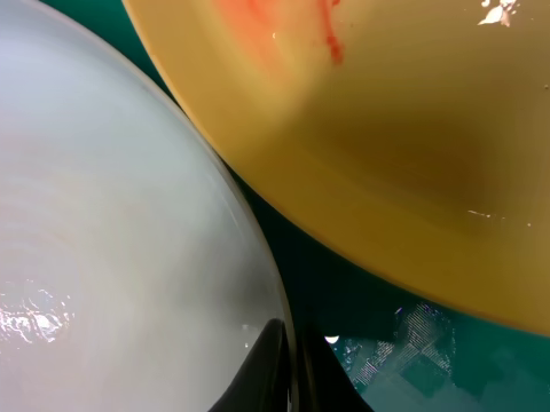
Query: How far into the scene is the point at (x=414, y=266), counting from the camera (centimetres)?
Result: The camera is 9.0cm from the point at (x=414, y=266).
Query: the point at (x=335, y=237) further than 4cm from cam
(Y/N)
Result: Y
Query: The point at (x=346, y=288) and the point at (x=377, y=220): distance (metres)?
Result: approx 0.021m
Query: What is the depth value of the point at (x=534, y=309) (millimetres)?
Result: 83mm.
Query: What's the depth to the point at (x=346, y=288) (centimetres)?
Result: Around 9.9cm.
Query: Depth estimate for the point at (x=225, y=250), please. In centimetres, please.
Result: 10.2cm or so.
